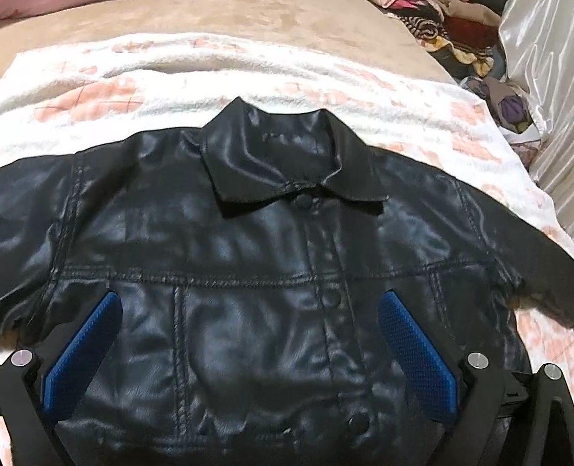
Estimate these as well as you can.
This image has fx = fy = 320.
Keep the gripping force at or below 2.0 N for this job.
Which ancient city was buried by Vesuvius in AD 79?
Pompeii was buried when Mount Vesuvius erupted in AD 79.
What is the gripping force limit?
The gripping force limit is 2.0 N.
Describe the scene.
A dark garment with a collar and snap buttons lies spread out on a pale cloth with faded orange-pink patches. Two black gripper fingers with blue pads reach in from the bottom corners. A pile of assorted fabrics sits at the top right.
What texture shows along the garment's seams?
Puckered and wrinkled
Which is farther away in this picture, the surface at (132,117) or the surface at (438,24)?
That would be the surface at (438,24).
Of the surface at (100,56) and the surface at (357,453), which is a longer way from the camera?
the surface at (100,56)
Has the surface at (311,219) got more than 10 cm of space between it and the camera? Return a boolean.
true
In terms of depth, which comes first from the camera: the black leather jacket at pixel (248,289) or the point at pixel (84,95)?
The black leather jacket, by the look of it.
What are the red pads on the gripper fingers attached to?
The pads are blue, not red, and they're attached to the black gripper fingers.
